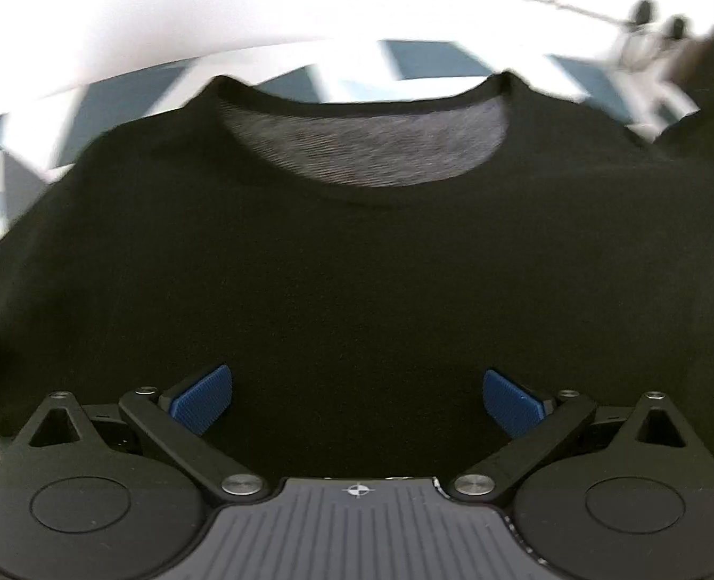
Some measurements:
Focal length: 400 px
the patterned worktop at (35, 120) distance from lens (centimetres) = 23.0
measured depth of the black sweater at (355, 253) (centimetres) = 16.6
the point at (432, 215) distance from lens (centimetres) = 17.7
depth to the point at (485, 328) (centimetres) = 15.5
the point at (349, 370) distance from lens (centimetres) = 14.4
